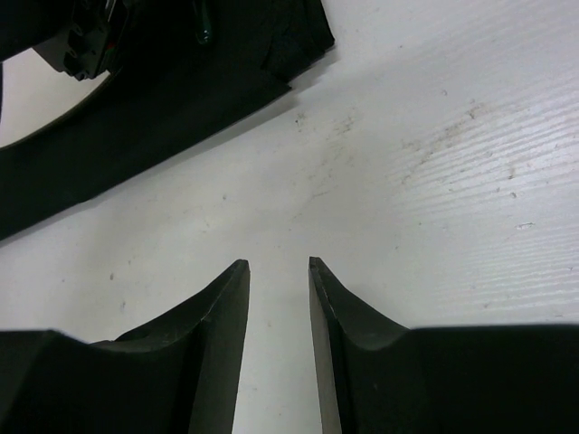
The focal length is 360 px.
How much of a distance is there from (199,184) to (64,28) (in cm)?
11.5

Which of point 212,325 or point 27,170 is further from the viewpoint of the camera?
point 27,170

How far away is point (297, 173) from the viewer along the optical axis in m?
0.22

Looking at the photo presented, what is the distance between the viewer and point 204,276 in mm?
244

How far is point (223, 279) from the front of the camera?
0.384ft

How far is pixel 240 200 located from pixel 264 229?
0.03 m

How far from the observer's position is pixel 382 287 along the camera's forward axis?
186 mm

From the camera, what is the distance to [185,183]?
26.1 centimetres

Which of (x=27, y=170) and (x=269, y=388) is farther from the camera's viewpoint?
(x=27, y=170)

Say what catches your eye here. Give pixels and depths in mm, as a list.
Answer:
- white worktop (425,181): 180 mm

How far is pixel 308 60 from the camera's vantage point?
0.658 feet

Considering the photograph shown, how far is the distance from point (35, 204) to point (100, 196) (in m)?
0.08

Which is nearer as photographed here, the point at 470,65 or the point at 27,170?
the point at 470,65

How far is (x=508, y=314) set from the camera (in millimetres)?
158

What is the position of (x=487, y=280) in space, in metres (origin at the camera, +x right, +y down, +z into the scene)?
(0.090, 0.028, 0.163)

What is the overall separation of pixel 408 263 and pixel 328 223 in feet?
0.16

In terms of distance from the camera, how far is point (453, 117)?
17.7cm

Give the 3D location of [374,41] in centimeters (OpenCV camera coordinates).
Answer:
(4.7, -10.1, 20.0)
